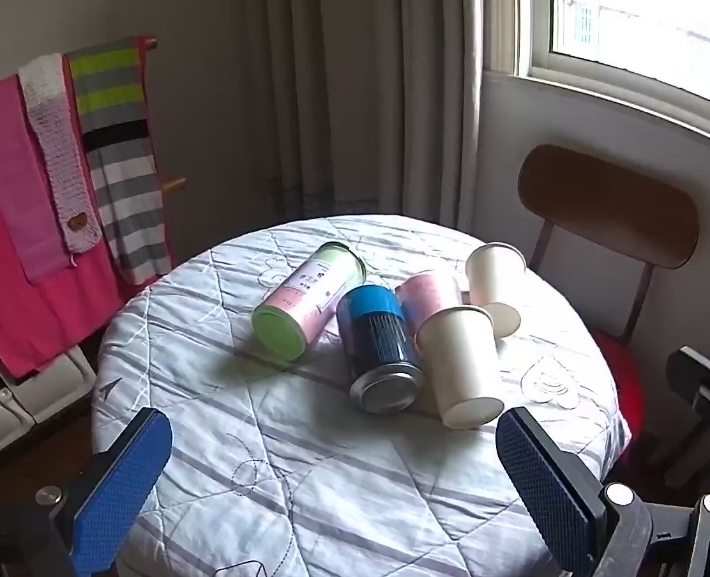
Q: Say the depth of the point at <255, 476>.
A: Approximately 273 millimeters.
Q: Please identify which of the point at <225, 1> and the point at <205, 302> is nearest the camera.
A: The point at <205, 302> sits closer.
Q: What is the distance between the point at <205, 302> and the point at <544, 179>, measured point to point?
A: approx 742 millimeters
